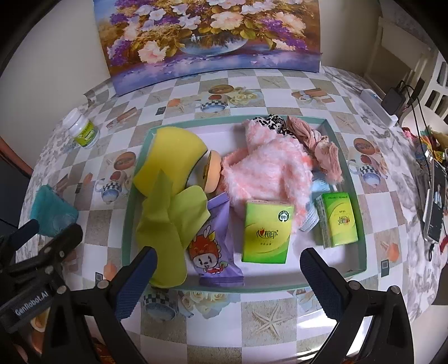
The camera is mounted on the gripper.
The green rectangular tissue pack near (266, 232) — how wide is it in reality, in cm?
4.7 centimeters
